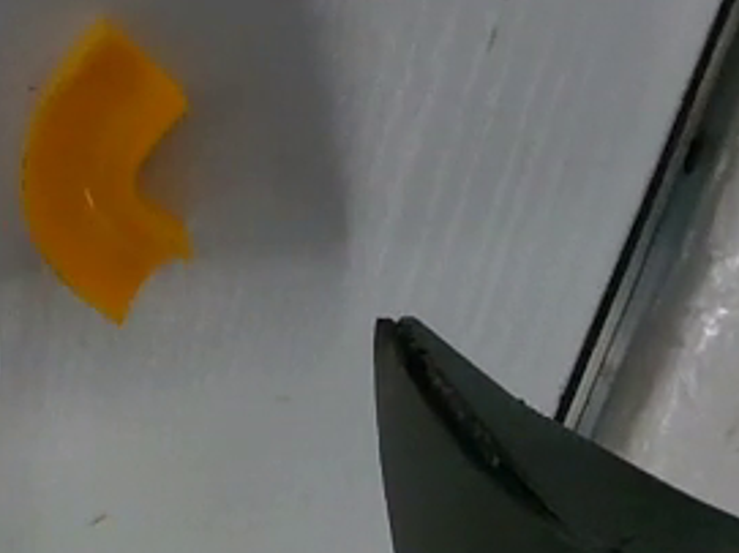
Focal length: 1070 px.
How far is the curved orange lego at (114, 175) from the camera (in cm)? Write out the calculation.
Physical size: about 3.3 cm
Endpoints: (38, 99), (190, 251)
Size in the image = sqrt((190 - 38)^2 + (251 - 99)^2) = 215 px
Distance from the camera = focal length * physical size / size in the image = 1070 * 3.3 / 215 = 16.4 cm
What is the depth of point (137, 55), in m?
0.147
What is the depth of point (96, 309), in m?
0.159
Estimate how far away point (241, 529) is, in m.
0.191
